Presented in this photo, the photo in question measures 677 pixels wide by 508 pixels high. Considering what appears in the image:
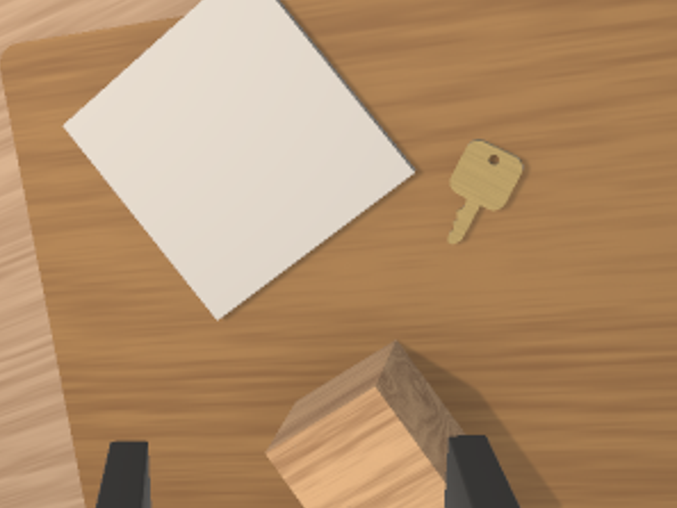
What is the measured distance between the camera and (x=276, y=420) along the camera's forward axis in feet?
1.570

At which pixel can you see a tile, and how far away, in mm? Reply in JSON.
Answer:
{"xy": [238, 142], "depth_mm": 445}

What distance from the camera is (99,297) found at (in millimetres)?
480

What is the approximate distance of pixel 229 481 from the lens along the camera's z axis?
0.490 meters

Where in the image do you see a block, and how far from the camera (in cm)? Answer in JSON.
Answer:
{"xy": [368, 452], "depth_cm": 41.9}

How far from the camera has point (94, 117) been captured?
0.454m

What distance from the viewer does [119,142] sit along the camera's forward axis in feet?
1.492

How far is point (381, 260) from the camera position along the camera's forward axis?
0.452 metres
